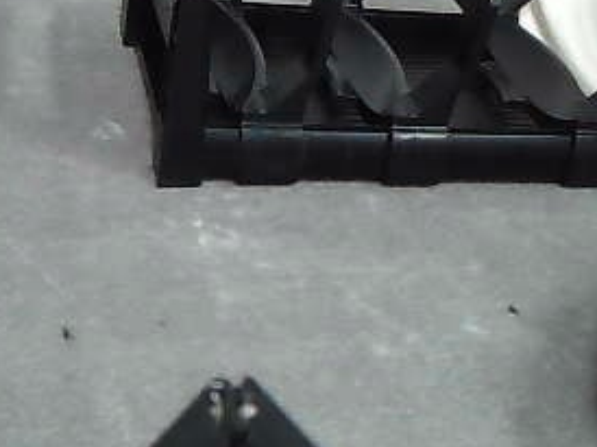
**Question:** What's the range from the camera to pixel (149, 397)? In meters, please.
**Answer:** 0.267

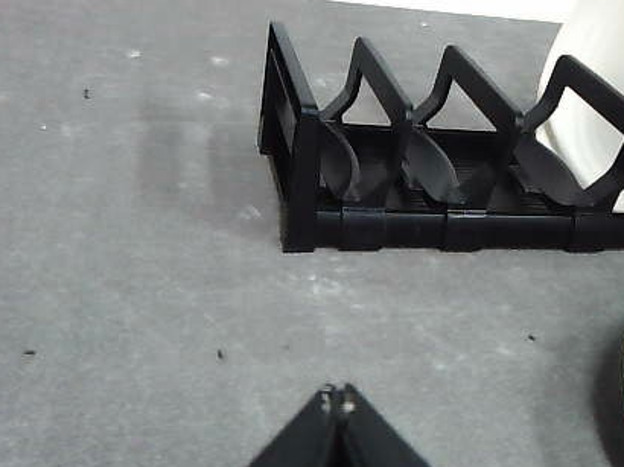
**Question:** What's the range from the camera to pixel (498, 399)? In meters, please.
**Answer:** 0.283

